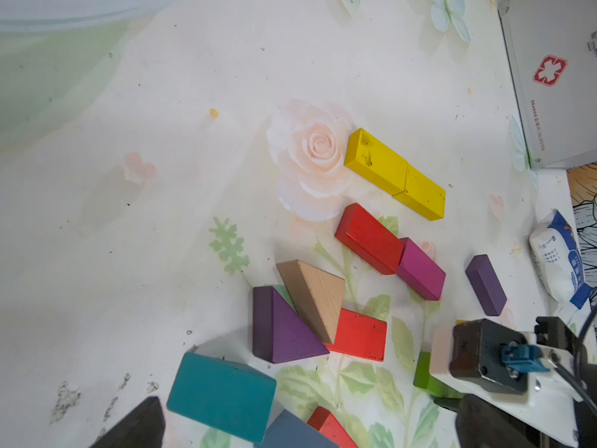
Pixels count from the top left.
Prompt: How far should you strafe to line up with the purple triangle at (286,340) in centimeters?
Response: It comes to 1.7 cm left.

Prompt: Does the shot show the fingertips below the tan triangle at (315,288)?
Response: Yep.

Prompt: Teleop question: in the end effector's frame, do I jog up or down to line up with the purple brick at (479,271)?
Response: For pointing at the purple brick at (479,271), the required vertical shift in gripper coordinates is down.

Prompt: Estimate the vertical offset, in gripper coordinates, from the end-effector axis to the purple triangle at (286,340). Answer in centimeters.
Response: You'd move 3.8 cm down.

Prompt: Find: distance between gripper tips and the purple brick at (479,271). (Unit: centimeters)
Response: That's about 29.7 cm.

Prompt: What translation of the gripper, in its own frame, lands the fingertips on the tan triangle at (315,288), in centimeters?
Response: It's 0.1 cm right, 2.2 cm down and 9.9 cm forward in the gripper's frame.

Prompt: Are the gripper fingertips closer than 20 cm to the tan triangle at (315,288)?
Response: Yep

